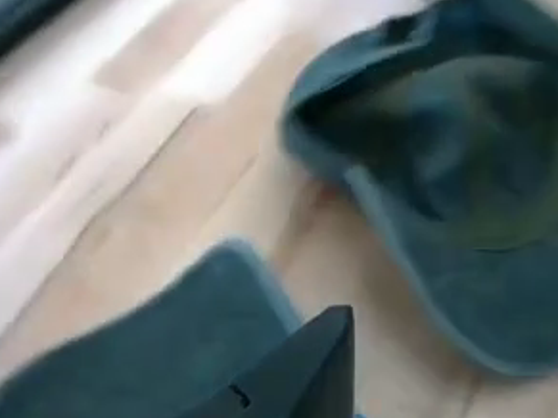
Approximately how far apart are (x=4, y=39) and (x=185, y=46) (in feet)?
0.413

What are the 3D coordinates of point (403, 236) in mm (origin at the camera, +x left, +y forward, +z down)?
(-71, 349, 16)

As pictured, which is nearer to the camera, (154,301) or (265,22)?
(154,301)

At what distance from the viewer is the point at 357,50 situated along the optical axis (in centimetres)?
41.7

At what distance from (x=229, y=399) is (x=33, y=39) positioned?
512 mm

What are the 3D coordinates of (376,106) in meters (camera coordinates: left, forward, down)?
(-0.063, 0.397, -0.066)

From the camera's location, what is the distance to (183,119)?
0.471 metres

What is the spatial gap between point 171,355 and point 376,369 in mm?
110

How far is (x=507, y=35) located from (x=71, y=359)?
33.4 centimetres

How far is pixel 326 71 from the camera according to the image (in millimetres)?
411

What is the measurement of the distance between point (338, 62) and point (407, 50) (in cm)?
4.6

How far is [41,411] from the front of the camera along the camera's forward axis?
33.9 cm

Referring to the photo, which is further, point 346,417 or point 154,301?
point 154,301

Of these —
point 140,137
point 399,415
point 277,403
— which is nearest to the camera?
point 277,403

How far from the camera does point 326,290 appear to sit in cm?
37.9

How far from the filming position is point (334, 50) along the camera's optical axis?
428 millimetres

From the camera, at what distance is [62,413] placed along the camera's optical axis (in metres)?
0.336

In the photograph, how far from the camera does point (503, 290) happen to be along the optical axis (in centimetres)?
35.0

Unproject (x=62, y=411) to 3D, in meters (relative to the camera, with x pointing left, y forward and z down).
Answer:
(0.105, 0.337, 0.102)

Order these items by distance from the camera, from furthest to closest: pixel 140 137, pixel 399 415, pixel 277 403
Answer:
pixel 140 137 → pixel 399 415 → pixel 277 403

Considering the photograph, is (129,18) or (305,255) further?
(129,18)

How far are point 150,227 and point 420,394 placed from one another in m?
0.198

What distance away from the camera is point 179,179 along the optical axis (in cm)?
43.7
